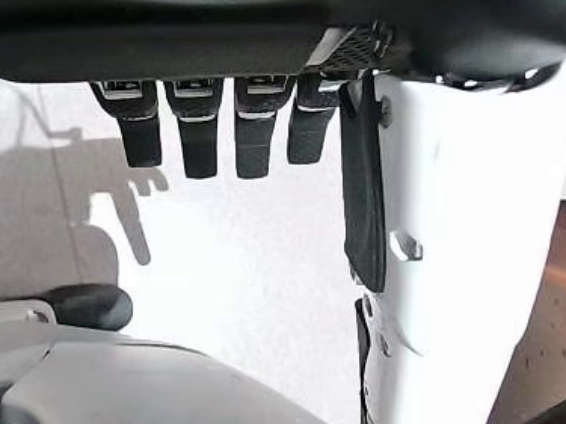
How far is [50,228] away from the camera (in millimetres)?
557

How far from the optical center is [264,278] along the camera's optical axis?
63.0 cm

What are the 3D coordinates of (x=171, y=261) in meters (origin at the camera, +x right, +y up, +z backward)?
(-0.138, -0.062, -0.594)

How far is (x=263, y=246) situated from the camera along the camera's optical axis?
0.629 metres

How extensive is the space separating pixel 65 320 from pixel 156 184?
19.0 cm

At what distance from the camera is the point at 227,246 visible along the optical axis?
61.5 cm

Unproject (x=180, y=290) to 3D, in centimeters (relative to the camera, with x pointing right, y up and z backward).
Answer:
(-12.8, -9.8, -59.9)

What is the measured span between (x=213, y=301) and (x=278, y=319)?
8.9 cm

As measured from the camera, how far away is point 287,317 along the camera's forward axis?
0.640 metres

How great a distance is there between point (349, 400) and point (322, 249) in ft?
0.668

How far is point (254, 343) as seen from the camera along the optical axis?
627mm

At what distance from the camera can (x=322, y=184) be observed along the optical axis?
654 mm

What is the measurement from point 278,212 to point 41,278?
0.992 ft

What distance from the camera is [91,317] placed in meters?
0.549

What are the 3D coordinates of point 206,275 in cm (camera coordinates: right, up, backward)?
(-9.7, -8.0, -60.7)

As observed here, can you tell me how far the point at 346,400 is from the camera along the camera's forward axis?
2.182 feet
